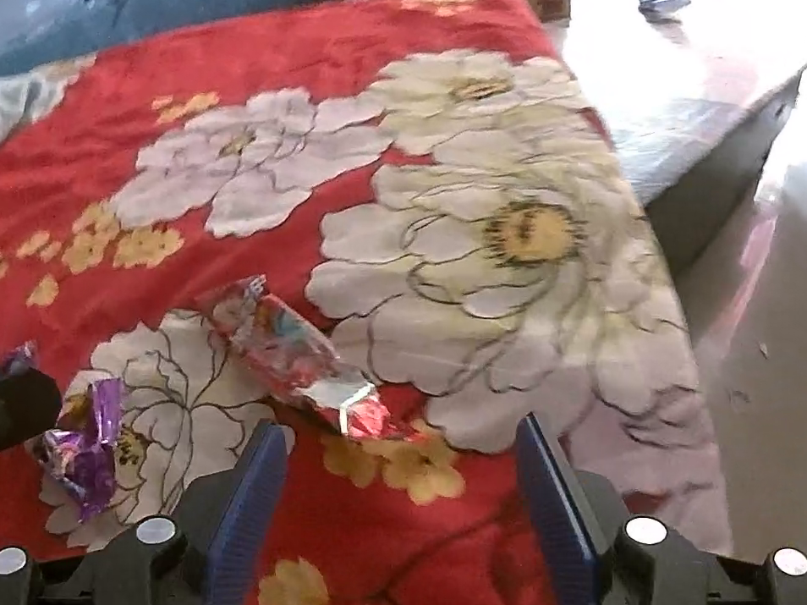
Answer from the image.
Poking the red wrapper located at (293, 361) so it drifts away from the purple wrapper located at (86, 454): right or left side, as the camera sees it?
left
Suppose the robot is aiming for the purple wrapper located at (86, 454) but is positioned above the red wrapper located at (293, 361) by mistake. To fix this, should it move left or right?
left
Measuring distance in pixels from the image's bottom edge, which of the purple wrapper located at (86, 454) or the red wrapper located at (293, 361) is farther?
the red wrapper
